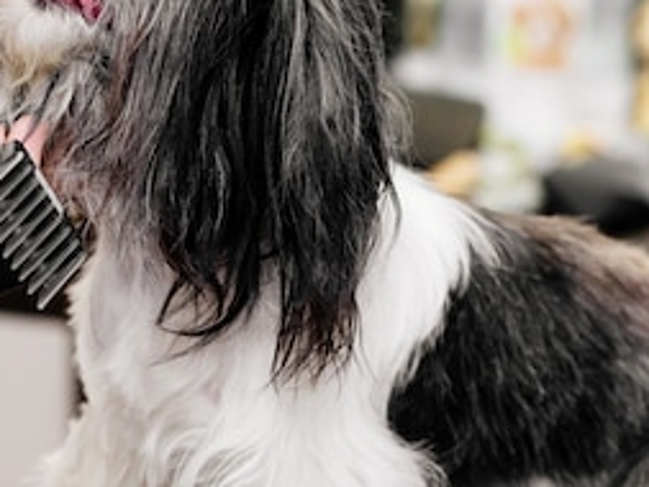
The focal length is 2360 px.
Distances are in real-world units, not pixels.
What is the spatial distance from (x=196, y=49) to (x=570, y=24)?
168 centimetres

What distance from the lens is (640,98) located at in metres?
3.00

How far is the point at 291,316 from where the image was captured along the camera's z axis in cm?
126

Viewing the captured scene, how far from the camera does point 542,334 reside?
1.40 m

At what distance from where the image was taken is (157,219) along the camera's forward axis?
4.05 feet

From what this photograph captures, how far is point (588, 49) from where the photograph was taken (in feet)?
10.2

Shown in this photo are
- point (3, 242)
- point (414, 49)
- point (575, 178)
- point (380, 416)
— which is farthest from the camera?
point (414, 49)

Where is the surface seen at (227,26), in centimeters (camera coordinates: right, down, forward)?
(-5, -11, 120)

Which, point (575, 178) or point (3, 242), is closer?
point (3, 242)

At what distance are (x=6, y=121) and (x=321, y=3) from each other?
0.60 feet

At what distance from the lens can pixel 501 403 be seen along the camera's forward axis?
139 cm

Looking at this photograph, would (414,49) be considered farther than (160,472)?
Yes

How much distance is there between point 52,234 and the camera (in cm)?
113

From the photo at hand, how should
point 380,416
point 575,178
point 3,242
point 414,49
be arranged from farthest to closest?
point 414,49 → point 575,178 → point 380,416 → point 3,242

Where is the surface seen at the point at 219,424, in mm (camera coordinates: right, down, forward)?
(-58, 100, 1309)

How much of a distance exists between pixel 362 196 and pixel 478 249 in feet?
0.57

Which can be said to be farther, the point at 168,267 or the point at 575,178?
the point at 575,178

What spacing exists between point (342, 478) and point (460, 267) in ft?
0.47

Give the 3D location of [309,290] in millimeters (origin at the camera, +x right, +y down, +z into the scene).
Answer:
(-8, 25, 1248)

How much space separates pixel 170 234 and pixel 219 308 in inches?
2.3

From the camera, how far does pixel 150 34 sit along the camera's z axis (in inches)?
47.1

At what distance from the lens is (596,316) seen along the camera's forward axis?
1421mm

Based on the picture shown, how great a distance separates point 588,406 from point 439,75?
156cm
